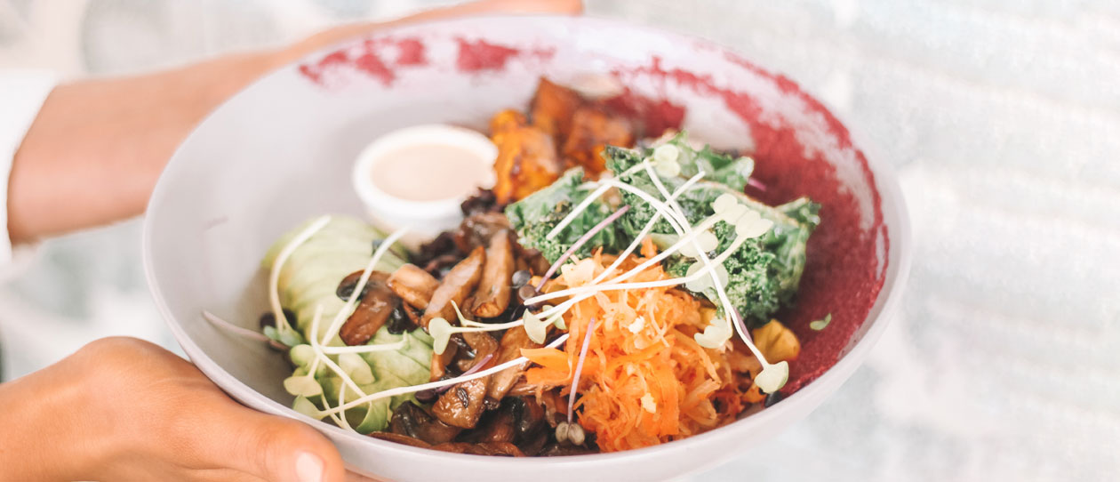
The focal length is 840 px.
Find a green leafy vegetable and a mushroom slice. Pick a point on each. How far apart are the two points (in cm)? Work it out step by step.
Green leafy vegetable: pixel (724, 174), depth ≈ 29.5 cm
Mushroom slice: pixel (495, 277), depth ≈ 28.1 cm
Gap across the image ≈ 8.7 cm
Depth gap = 29.5 - 28.1 = 1.4 cm
Total distance = √(gap across the image² + depth gap²) = √(8.7² + 1.4²) = 8.8 cm
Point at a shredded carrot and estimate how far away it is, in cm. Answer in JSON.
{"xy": [641, 361], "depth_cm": 24.8}
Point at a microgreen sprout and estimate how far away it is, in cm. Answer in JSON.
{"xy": [580, 369], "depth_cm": 24.7}
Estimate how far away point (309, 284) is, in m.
0.306
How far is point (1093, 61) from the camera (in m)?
0.303
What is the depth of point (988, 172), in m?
0.327
